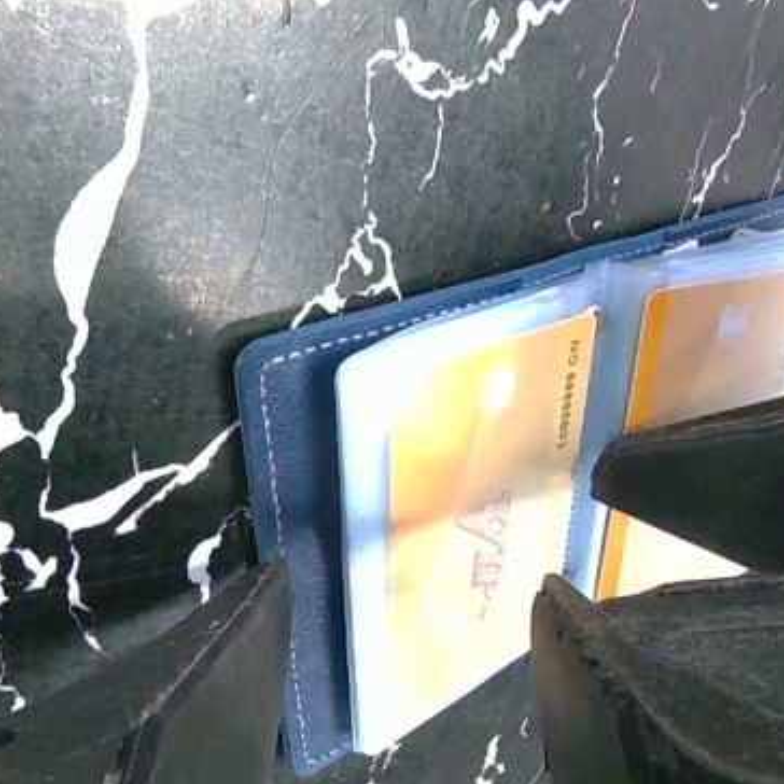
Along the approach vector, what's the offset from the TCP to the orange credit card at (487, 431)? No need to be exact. About 3 centimeters along the axis.
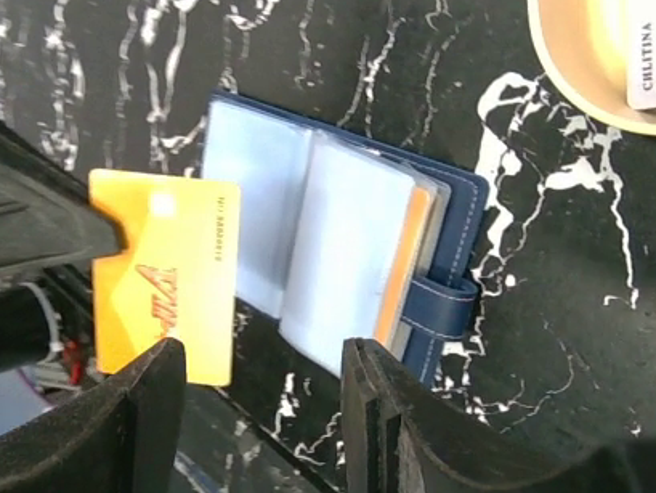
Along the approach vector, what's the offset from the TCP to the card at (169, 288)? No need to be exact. About 7 centimeters along the axis.
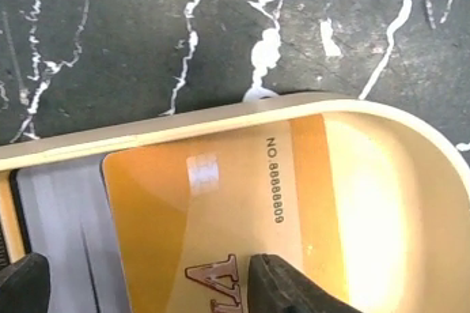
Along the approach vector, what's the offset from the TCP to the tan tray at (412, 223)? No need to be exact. About 2 centimeters along the axis.
